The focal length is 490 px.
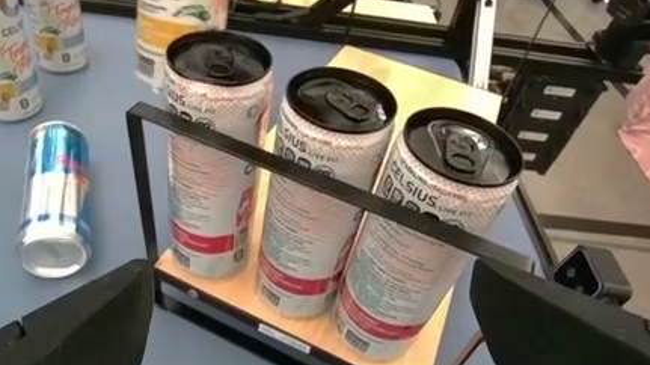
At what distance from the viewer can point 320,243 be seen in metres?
0.265

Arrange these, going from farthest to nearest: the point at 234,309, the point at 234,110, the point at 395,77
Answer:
1. the point at 395,77
2. the point at 234,309
3. the point at 234,110

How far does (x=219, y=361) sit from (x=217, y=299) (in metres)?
0.050

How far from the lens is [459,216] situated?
0.218 m

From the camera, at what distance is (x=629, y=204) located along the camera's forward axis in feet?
6.927

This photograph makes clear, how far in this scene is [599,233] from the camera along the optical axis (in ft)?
6.353

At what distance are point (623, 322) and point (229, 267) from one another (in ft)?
0.891

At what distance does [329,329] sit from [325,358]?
0.059ft

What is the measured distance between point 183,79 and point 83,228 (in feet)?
0.591

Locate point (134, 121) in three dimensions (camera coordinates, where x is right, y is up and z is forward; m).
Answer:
(-0.096, 0.031, 0.237)

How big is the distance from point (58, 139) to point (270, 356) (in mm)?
249

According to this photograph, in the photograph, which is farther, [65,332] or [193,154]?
[193,154]

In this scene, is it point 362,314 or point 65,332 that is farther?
point 362,314

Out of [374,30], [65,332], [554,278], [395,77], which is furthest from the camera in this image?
[374,30]

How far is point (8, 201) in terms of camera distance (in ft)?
1.276

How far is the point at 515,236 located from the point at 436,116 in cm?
29.4

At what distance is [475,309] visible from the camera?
110 millimetres

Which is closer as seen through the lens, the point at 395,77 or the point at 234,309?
the point at 234,309

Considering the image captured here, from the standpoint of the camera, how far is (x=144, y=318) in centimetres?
9.4

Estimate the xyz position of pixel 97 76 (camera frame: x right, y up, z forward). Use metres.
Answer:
(-0.267, 0.125, 0.549)

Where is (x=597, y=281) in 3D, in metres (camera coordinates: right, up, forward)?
(0.212, -0.078, 0.404)

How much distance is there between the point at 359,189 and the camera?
225 mm

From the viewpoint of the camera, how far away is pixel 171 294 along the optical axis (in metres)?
0.349
